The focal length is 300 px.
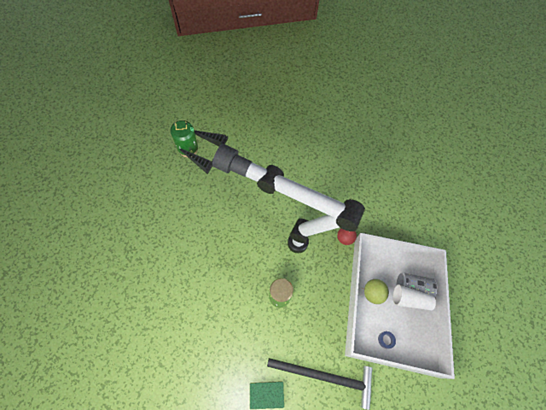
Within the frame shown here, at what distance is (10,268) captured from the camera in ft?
3.486

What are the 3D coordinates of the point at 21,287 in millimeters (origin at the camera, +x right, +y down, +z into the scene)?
(-857, 281, 1033)

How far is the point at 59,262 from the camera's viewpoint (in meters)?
1.078

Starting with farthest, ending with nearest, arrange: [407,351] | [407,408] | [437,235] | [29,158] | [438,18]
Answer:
[438,18]
[29,158]
[437,235]
[407,351]
[407,408]

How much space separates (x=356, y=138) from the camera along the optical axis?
139.0cm

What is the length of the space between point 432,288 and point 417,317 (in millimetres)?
115

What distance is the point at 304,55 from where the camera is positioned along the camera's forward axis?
1.662 meters

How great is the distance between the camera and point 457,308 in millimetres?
1042

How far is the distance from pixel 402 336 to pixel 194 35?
1.790m

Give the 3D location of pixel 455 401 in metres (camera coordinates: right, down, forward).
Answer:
(0.551, 0.592, 0.912)

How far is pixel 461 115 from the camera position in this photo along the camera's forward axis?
1478 mm

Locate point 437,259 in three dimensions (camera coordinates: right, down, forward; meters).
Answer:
(0.595, 0.196, 1.097)

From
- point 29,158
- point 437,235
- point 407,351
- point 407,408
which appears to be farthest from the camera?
point 29,158

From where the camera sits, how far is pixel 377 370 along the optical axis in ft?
3.104

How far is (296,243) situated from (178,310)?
1.504 feet

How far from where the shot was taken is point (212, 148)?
4.396 ft

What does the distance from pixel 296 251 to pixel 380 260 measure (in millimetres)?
314

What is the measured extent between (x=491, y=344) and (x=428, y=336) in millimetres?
206

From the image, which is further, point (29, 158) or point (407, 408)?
point (29, 158)

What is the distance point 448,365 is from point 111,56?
6.568ft

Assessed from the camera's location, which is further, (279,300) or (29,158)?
(29,158)

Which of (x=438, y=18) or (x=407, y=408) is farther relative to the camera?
(x=438, y=18)

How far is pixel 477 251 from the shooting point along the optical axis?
1.144 metres
